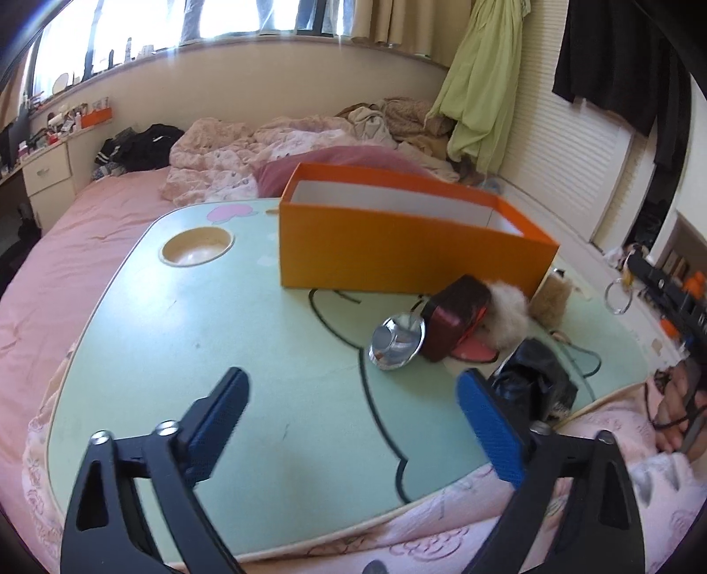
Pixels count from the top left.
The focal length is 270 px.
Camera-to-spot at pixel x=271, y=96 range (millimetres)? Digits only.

1000

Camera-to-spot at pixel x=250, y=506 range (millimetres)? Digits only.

86

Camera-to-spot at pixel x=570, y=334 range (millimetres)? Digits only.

206

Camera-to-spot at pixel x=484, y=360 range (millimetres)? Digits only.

170

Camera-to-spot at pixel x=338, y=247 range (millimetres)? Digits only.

182

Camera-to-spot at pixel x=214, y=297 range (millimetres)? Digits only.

183

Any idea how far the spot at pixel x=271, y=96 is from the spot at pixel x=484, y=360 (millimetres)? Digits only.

1381

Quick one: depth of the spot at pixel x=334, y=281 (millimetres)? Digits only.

201

